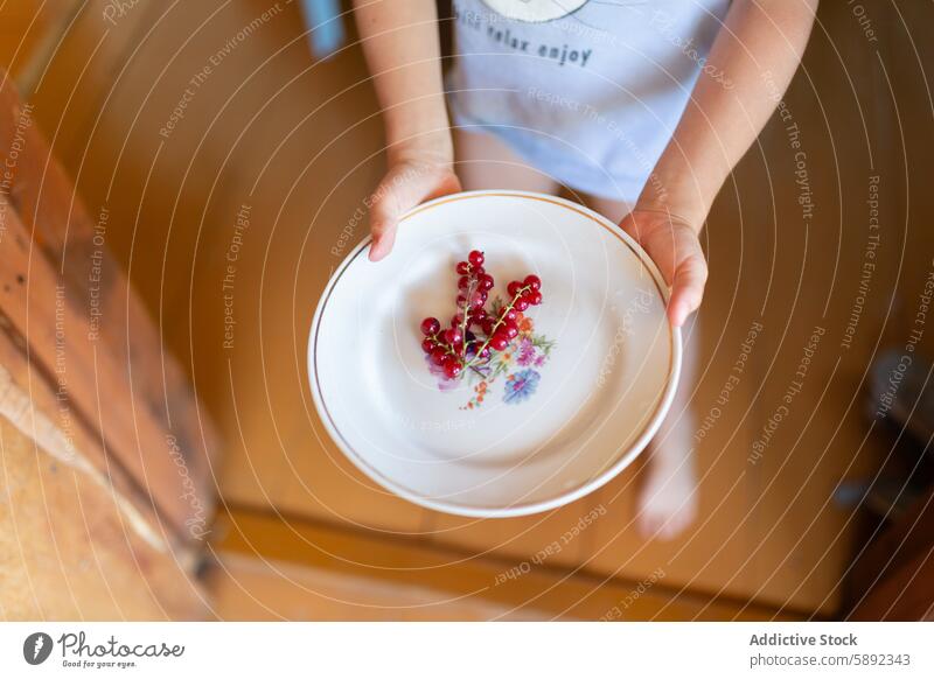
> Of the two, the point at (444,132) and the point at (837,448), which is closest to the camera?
point at (837,448)
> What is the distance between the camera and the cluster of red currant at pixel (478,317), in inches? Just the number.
23
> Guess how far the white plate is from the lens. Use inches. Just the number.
23
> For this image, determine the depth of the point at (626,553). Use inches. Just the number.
24
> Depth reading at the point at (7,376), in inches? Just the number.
22
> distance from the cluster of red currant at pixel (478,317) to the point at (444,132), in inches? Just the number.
8
